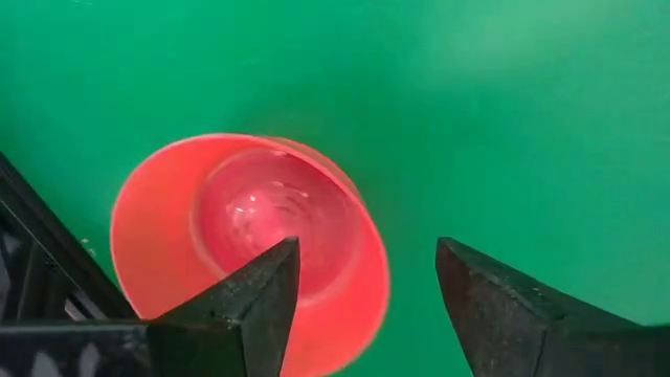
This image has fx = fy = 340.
Depth reading at the surface at 586,138?
Around 14.9 cm.
What's the distance to the red bowl at pixel 251,226 from the camera position?
Approximately 17.5 cm.
is the camera less than 10 cm away from the surface at 653,233
No.
Which has the larger depth value, the surface at 268,269 or the surface at 571,54?
It would be the surface at 571,54.
which one is more distant the surface at 589,270 or the surface at 519,48
The surface at 589,270, I'd say.
what is distance between the red bowl at pixel 251,226 and the surface at 653,233
The distance is about 19.9 cm.
